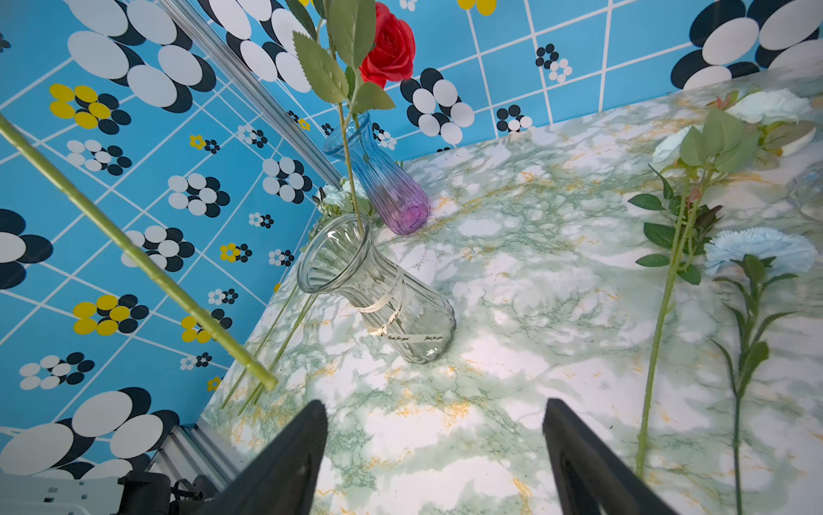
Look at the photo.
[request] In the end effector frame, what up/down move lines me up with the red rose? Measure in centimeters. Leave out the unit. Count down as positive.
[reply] -12.4
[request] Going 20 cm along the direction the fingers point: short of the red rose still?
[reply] yes
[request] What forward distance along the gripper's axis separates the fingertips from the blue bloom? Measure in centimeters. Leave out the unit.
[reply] 18.0
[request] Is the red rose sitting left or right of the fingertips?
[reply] left
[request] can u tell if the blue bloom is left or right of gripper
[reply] right
